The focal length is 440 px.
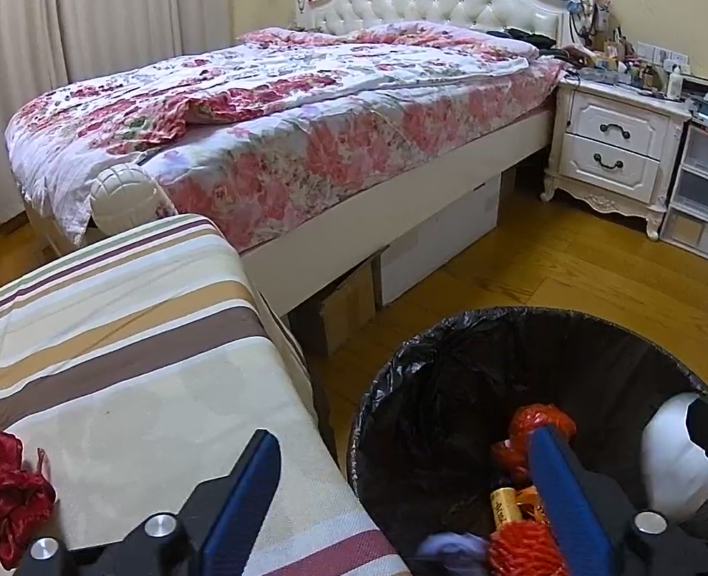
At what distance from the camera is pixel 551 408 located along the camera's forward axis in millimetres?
331

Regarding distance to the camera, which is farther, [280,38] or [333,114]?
[280,38]

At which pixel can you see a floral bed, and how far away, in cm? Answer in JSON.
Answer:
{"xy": [291, 131], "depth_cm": 70.1}

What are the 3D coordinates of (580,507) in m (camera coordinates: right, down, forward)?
(0.045, 0.044, 0.071)

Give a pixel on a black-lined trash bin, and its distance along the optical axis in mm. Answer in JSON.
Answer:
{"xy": [434, 360], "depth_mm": 310}

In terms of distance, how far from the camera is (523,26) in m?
1.693

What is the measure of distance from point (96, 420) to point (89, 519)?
5.5 cm

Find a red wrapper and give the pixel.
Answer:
[19, 500]

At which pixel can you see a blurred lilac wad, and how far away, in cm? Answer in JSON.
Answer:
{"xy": [459, 557], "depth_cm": 24.3}

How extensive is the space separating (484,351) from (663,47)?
196.0 cm

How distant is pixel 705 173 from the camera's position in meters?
1.218

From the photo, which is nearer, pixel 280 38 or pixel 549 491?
pixel 549 491

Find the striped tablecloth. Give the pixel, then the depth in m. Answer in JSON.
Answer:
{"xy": [112, 360], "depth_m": 0.218}

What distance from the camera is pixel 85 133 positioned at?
696 mm

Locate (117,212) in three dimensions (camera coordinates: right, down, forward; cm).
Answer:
(-29.2, -9.7, 47.8)

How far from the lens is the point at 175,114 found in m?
0.602

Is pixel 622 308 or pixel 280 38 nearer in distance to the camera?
pixel 622 308

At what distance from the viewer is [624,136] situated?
1.353 metres

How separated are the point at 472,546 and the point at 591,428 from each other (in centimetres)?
14.6

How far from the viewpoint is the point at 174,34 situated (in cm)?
244.4

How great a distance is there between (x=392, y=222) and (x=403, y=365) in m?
0.758

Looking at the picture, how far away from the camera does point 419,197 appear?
106.9 centimetres
